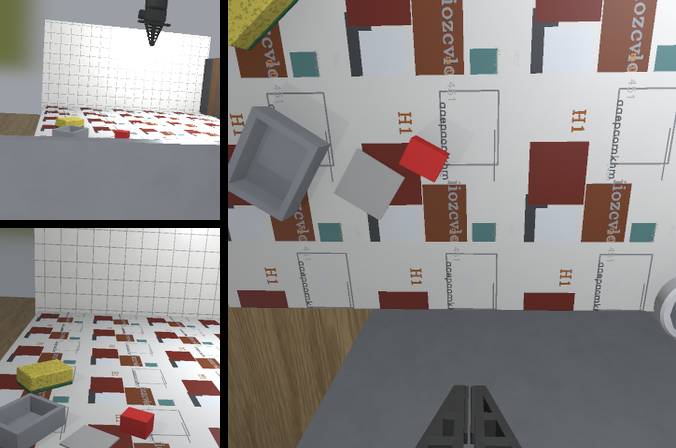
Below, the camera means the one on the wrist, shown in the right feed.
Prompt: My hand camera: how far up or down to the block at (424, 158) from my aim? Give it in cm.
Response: up 5 cm

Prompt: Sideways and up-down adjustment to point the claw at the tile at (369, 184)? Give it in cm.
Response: left 12 cm; up 1 cm

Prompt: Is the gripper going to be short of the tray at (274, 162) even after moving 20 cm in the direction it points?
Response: yep

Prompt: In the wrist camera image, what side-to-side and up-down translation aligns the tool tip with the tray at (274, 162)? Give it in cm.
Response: left 22 cm; up 4 cm

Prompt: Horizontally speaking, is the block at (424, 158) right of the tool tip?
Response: nope

